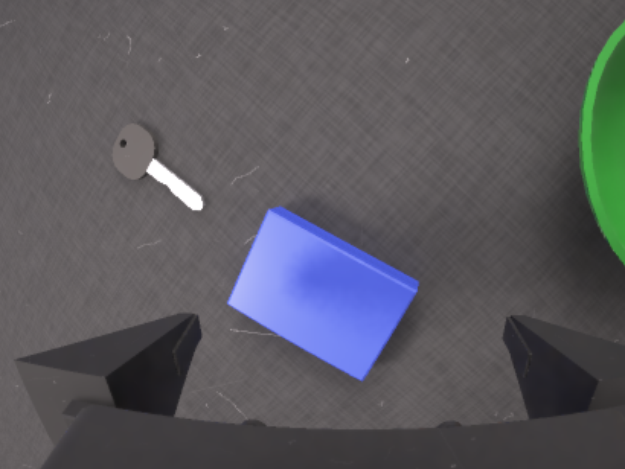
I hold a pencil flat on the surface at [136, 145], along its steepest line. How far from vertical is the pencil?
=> Around 90 degrees.
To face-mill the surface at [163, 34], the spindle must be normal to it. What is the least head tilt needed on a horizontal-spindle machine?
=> Around 90 degrees.
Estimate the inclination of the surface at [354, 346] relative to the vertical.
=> Around 90 degrees.
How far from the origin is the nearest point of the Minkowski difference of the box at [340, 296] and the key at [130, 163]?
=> Around 0.03m.
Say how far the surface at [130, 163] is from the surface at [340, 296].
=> Around 0.11m.
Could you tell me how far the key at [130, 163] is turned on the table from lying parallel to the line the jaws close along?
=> Around 34 degrees.
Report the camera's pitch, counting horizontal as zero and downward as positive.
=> Around 72 degrees.
